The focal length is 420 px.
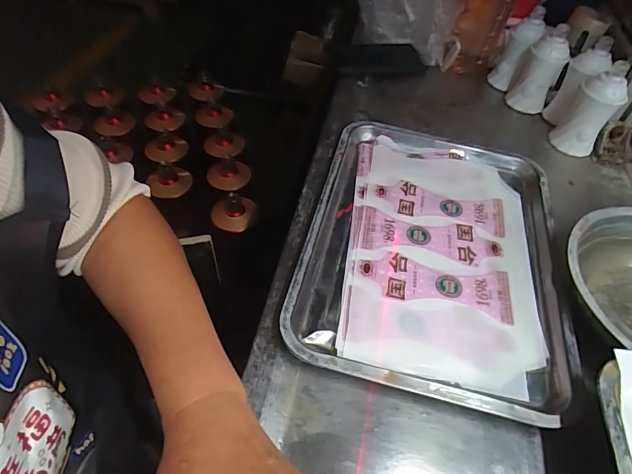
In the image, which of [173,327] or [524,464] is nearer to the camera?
[173,327]

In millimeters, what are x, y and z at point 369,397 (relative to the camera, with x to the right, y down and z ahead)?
(43, 131, 345)

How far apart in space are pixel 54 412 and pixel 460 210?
430mm

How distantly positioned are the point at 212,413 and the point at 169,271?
0.116m

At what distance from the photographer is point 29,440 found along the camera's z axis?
0.826 feet

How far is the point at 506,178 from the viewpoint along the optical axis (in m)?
0.543

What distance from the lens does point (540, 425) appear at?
0.325 meters

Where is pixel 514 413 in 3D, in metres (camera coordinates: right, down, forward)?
(0.154, 0.136, 0.327)

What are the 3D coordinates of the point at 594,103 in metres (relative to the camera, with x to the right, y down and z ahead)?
(0.362, -0.173, 0.549)

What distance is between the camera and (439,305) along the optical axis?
1.328 ft

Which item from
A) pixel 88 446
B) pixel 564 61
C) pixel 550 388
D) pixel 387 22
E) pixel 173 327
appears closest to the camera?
pixel 173 327

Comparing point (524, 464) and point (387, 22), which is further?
point (387, 22)

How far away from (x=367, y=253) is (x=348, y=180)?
11.0 centimetres

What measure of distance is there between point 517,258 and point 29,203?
43.2cm

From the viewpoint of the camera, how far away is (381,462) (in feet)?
1.035

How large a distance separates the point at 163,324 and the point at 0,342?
0.088 meters

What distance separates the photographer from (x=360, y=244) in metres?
0.443

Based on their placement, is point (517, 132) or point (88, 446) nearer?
point (88, 446)

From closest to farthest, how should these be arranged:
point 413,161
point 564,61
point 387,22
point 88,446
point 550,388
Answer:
point 88,446
point 550,388
point 413,161
point 564,61
point 387,22

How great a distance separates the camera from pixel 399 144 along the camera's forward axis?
556 mm

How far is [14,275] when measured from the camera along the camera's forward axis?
27.4cm

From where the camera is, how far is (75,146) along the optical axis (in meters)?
0.325

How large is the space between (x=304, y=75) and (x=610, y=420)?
85.7 cm
